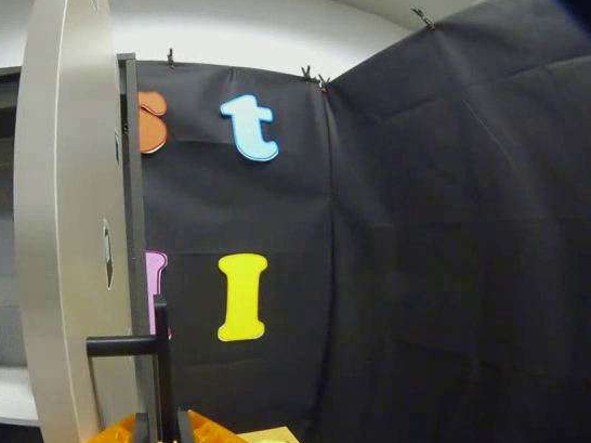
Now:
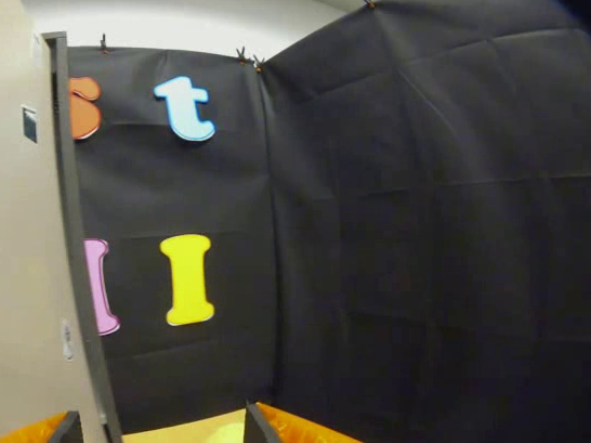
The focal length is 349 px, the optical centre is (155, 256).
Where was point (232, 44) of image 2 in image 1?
[297, 63]
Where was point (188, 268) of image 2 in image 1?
[244, 286]
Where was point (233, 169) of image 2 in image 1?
[295, 191]
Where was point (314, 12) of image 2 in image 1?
[378, 29]
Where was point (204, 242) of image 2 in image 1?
[261, 261]
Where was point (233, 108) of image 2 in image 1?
[297, 129]
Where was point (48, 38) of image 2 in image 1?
[120, 59]
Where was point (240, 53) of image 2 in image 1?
[306, 72]
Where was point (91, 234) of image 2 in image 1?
[152, 247]
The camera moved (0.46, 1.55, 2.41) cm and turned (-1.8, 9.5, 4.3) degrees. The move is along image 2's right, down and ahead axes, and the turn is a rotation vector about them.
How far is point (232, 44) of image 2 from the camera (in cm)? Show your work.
Match in image 1: (297, 63)
Lens distortion: too large to triangulate
Depth ≈ 102.3 cm
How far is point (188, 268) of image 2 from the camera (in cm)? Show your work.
Match in image 1: (244, 286)
Lens distortion: small
With the camera's turn undone = (244, 286) rotated by (1.8, -9.5, -4.3) degrees = (186, 270)
Parallax in x = 186 − 188 = -2 px, too small to triangulate
Depth ≈ 96.6 cm
